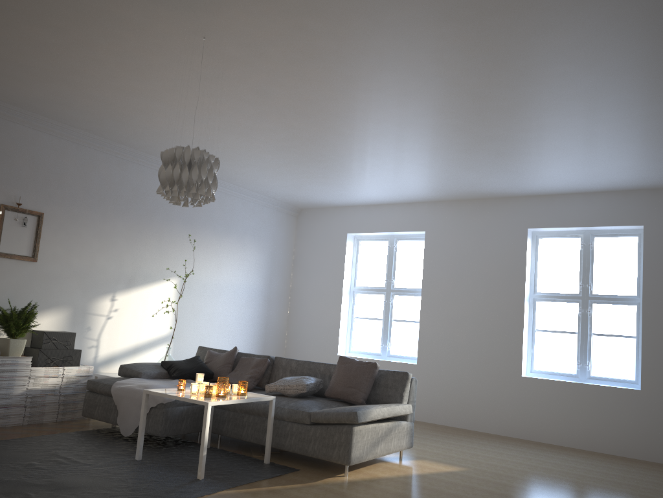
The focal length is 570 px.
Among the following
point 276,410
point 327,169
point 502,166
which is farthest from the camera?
point 327,169

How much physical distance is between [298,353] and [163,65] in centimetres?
514

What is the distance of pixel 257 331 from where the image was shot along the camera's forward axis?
26.1 feet

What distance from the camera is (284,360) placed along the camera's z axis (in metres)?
5.62

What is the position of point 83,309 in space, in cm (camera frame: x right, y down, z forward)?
(-250, 52, 578)

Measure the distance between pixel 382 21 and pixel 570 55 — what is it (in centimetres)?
117

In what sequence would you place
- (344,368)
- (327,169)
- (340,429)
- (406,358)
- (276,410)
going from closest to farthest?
(340,429), (276,410), (344,368), (327,169), (406,358)

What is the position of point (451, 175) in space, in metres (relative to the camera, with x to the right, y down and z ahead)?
(1.29, -0.89, 6.18)

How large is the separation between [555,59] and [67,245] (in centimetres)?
463

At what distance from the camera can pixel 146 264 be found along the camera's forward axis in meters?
6.42

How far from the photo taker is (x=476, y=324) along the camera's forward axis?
6927 millimetres

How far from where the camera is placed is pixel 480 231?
7.06 m

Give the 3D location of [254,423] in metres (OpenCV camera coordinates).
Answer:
(-0.63, 1.33, 4.64)

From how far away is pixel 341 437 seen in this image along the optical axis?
13.7ft

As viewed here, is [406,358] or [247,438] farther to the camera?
[406,358]

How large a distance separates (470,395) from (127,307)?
406 centimetres

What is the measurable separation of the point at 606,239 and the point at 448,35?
414cm

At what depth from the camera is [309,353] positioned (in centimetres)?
821

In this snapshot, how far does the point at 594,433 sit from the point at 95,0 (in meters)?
5.97

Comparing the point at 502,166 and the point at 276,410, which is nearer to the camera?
the point at 276,410

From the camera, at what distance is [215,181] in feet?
11.3

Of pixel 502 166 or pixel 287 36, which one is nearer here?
pixel 287 36

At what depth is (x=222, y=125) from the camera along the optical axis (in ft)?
17.0
